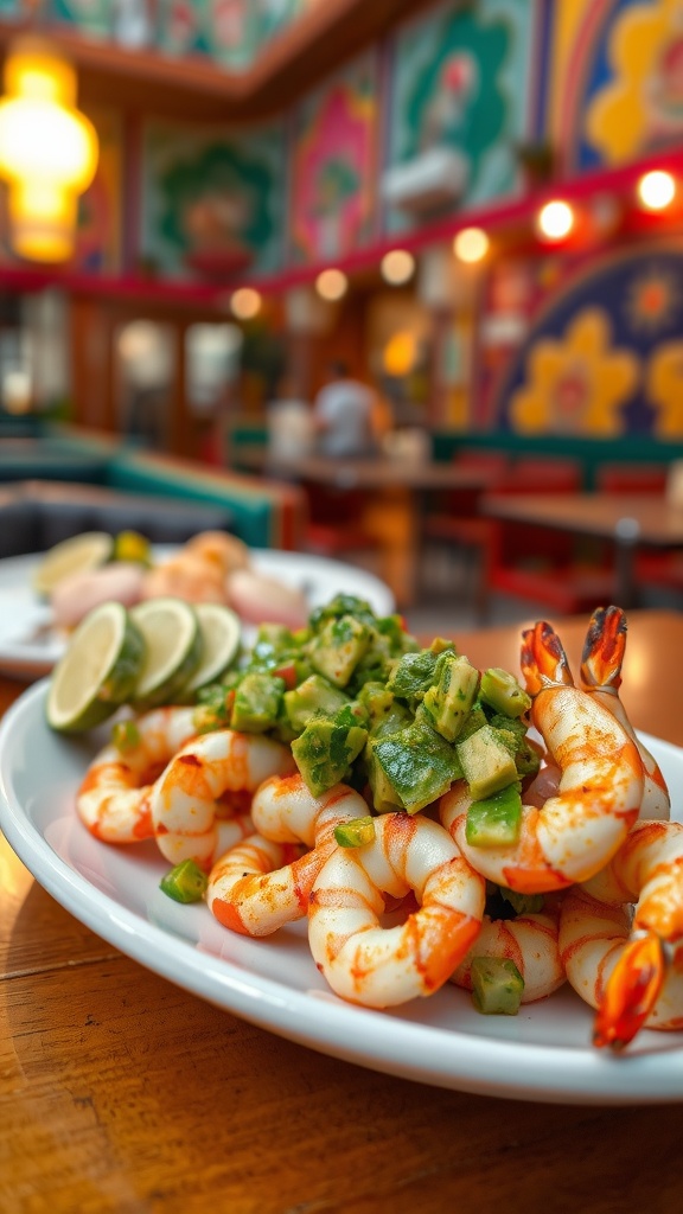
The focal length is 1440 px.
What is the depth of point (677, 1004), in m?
0.348
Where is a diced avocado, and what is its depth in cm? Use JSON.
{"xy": [416, 764], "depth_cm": 38.1}
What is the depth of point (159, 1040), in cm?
38.4
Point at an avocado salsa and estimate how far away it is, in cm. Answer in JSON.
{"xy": [389, 740], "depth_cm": 38.9}
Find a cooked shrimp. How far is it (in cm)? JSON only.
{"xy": [579, 793], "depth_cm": 35.8}
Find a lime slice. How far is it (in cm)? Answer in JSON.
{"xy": [95, 670], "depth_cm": 52.8}
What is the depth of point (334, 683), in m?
0.435
